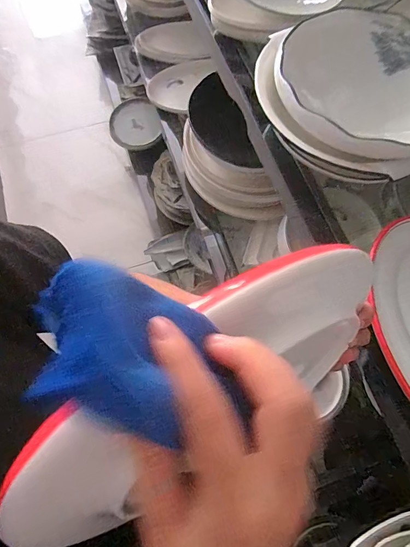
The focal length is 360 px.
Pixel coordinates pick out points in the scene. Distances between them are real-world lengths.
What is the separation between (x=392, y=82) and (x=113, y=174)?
1679 mm

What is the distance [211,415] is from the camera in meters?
0.141

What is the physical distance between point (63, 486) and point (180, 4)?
4.551 feet

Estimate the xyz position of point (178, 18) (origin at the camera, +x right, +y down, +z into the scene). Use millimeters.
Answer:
(-89, -858, 1219)

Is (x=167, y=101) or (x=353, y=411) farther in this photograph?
(x=167, y=101)

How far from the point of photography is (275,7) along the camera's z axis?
622 mm

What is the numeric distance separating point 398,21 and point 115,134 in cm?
136.2

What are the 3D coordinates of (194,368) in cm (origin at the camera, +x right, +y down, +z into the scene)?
(-0.4, 3.9, 14.7)

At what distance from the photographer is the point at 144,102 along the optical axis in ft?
5.227

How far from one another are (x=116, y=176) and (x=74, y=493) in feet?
6.575

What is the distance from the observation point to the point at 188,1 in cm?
112.6

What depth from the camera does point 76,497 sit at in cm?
18.6

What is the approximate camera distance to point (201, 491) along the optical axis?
14.2 centimetres

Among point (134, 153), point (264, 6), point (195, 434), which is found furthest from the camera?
point (134, 153)

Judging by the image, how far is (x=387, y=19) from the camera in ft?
1.832

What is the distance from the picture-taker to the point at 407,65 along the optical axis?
57.3cm

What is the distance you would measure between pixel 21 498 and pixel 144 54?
133.9cm

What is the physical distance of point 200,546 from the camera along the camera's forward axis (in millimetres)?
142

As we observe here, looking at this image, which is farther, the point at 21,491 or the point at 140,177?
the point at 140,177

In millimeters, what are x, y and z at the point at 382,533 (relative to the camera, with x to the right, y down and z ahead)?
(332, 485, 675)

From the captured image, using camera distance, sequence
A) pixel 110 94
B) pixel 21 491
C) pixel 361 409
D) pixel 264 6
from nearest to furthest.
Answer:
pixel 21 491
pixel 264 6
pixel 361 409
pixel 110 94

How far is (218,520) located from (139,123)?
1698 mm
